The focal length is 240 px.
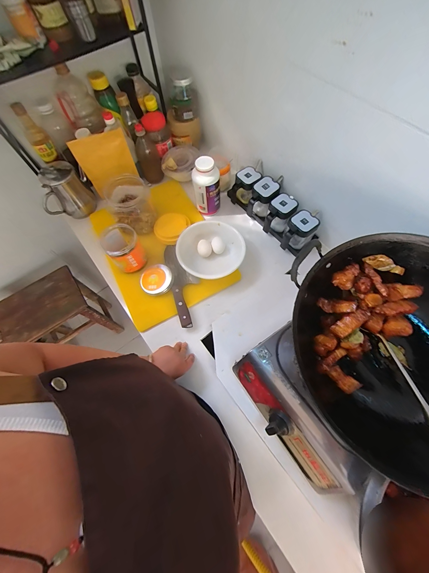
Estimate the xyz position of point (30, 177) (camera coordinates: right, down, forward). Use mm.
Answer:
(-579, -343, 741)

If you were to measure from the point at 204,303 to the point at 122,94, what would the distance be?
65.5cm

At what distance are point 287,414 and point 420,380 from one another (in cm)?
24.7

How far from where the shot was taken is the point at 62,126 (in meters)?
0.722

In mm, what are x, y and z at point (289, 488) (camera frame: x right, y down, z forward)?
(187, 502, 586)

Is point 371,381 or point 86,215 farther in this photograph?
point 86,215

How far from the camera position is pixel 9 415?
18.8cm

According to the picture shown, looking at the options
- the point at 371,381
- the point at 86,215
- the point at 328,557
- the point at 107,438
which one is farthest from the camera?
the point at 86,215

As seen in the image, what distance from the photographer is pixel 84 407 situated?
0.748 feet

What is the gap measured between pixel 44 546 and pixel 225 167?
83.6 cm

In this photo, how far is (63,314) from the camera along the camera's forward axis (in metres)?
0.995

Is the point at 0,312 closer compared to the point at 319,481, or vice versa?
the point at 319,481

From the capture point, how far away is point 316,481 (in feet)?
1.477

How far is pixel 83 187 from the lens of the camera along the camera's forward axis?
0.774 m

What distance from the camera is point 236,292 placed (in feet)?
2.260

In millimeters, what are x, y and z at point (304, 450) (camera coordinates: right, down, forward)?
(174, 316, 455)

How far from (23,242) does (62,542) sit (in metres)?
1.192

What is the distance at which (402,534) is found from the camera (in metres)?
0.418

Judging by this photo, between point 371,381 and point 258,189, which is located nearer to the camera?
point 371,381

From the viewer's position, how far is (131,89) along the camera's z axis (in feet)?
2.481

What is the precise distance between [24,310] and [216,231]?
91.3cm

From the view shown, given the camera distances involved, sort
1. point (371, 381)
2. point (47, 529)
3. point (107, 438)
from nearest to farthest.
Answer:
point (47, 529) < point (107, 438) < point (371, 381)

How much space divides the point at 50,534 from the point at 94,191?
941 millimetres
